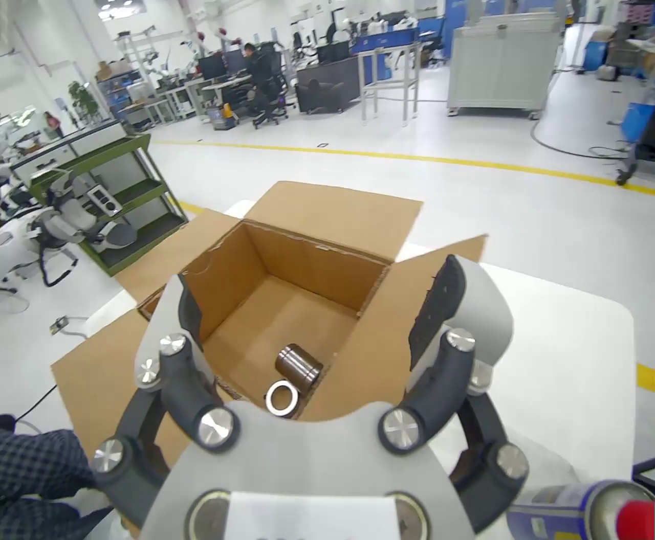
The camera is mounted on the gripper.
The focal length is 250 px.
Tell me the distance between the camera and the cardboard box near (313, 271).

About 1.5 ft.

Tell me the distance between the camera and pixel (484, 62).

About 7.8 ft.

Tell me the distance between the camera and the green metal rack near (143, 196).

About 5.3 ft.

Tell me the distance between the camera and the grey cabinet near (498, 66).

About 7.7 ft.

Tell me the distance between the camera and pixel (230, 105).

About 14.2 ft.

